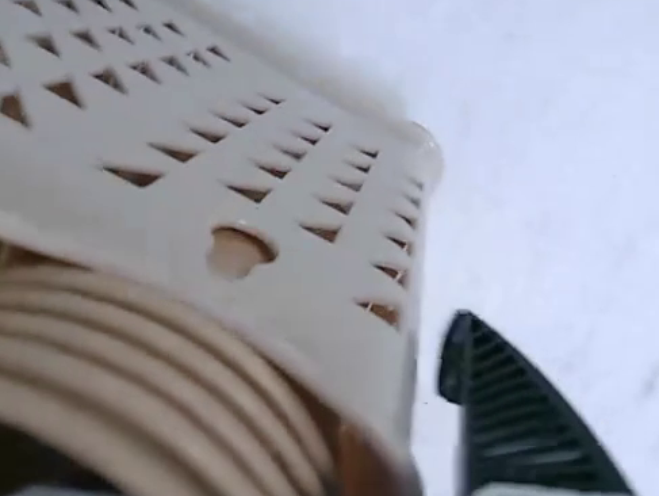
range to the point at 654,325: 0.243 m.
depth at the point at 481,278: 0.241 m.
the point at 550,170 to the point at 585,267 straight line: 0.042 m.
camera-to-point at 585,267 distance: 0.241 m.
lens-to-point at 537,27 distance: 0.236 m.
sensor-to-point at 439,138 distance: 0.238 m.
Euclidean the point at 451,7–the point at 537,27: 0.035 m.
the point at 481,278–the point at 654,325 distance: 0.073 m.
